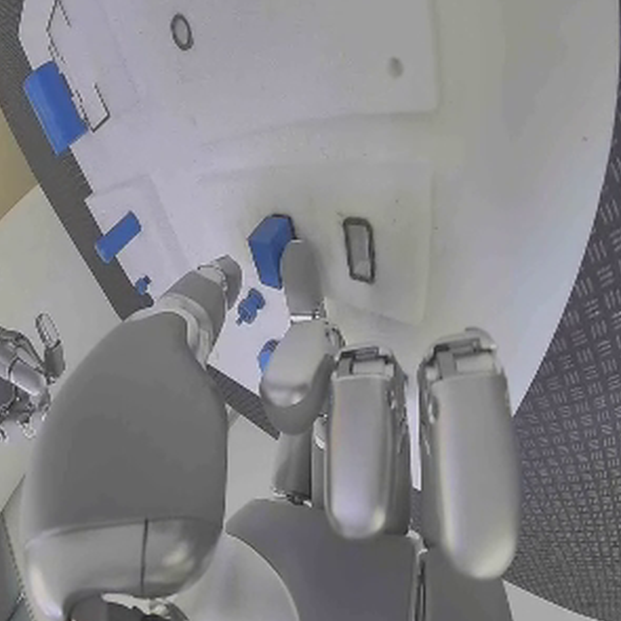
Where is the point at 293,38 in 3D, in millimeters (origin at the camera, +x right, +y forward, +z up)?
(-3, 73, 67)

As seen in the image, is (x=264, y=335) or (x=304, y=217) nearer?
(x=304, y=217)

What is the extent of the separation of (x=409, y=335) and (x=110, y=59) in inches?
7.57

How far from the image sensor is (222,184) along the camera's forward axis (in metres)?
0.132

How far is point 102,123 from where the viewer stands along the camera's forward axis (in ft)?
0.409

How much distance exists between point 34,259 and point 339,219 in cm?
143.0

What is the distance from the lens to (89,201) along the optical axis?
0.231 meters

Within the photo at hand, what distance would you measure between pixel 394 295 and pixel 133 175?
193mm

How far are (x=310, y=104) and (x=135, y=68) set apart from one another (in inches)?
4.23

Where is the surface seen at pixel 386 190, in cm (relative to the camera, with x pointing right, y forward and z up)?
(2.6, 9.1, 3.2)

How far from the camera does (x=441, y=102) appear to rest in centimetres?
6.8

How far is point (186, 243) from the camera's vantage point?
0.189m

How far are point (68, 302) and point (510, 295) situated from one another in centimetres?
150.3

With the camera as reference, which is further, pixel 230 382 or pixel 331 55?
pixel 230 382

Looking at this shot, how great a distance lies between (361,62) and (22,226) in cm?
146.1

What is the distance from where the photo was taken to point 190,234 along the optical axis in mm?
179

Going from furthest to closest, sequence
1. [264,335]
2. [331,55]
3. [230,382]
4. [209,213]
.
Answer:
[230,382] → [264,335] → [209,213] → [331,55]

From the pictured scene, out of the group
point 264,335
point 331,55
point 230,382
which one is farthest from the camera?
point 230,382

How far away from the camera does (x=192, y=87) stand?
102 millimetres

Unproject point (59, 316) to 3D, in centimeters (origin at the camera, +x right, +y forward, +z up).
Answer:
(-114.9, 98.6, 0.0)

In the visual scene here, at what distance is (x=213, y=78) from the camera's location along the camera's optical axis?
0.095 meters

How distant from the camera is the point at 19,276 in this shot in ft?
2.676
